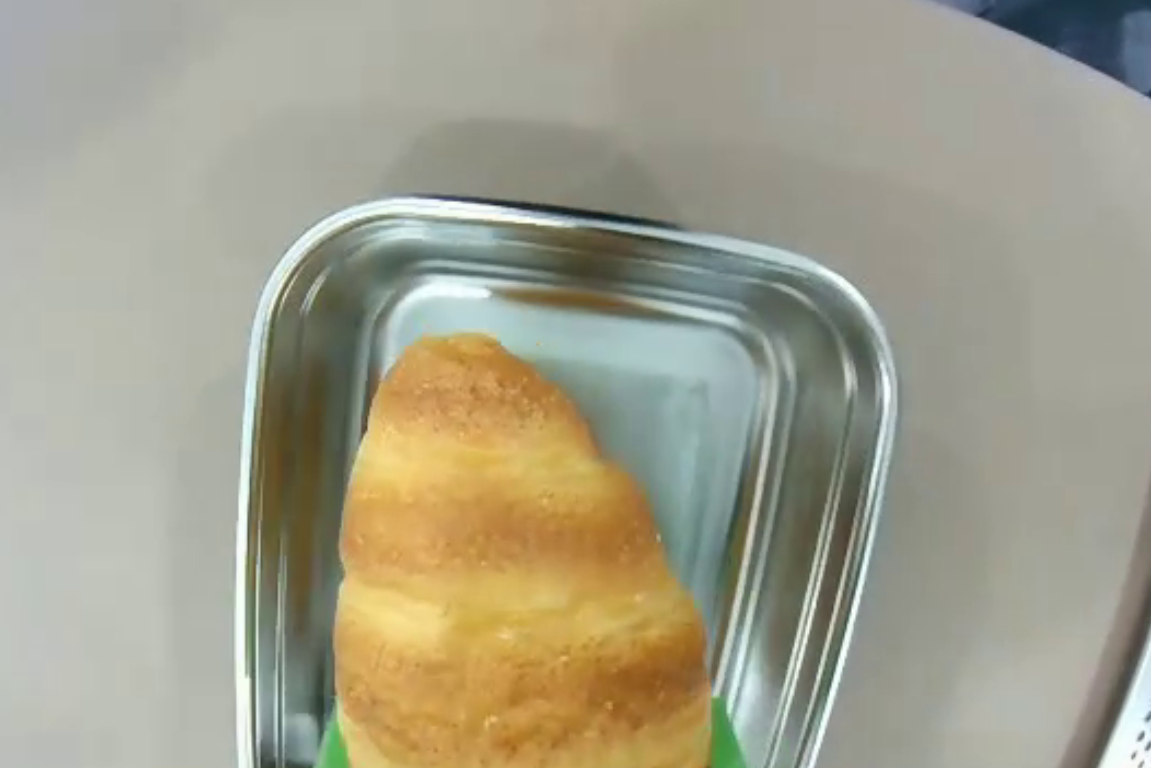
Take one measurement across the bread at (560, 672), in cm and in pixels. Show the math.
True span ≈ 5.4 cm
Opposite edges: (335, 672), (705, 672)
Span in the image = 705 − 335 = 370 px
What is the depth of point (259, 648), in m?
0.17
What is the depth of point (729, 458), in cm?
19.9
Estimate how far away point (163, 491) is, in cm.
21.0
